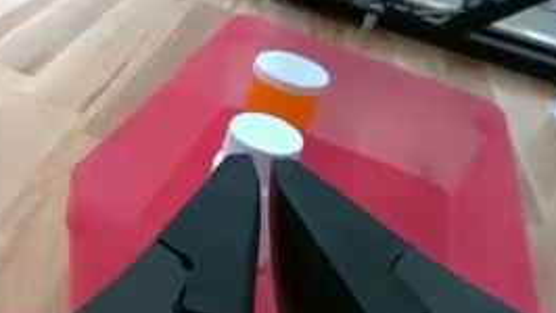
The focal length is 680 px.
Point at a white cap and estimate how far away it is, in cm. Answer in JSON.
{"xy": [283, 69], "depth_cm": 39.6}
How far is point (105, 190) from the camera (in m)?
0.271
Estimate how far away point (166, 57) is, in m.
0.535
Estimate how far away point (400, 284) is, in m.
0.067
